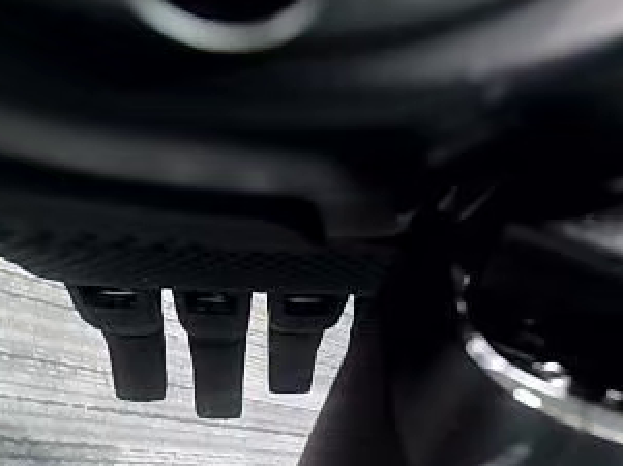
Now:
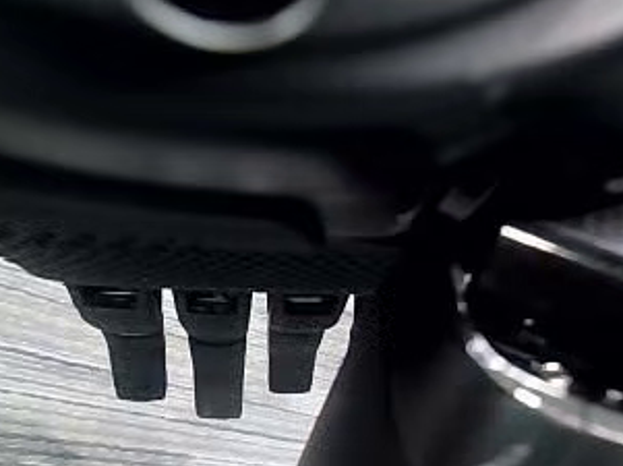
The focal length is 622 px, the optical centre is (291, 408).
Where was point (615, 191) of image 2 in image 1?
on the gripper
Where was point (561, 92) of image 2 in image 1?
on the gripper
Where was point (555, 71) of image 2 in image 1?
on the gripper
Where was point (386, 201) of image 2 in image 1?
on the gripper
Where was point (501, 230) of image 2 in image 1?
on the gripper
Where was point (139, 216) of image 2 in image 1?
on the gripper
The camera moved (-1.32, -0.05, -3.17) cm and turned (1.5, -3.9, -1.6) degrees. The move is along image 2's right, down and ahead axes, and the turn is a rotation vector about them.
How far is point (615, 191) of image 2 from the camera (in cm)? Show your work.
Match in image 1: it moves with the camera, so can't triangulate
Depth by eye ≈ 6.0 cm
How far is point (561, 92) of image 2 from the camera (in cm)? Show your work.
Match in image 1: it moves with the camera, so can't triangulate
Depth by eye ≈ 4.8 cm
